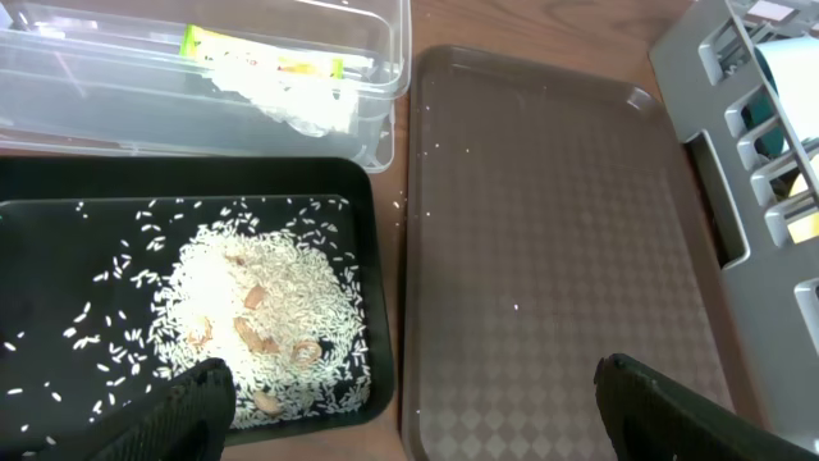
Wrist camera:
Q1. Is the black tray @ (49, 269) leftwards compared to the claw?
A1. Yep.

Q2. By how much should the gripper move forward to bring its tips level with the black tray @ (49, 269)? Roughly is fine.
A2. Approx. 16 centimeters.

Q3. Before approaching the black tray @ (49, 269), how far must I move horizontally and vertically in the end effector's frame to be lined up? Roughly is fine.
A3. Left: 24 centimeters / down: 7 centimeters.

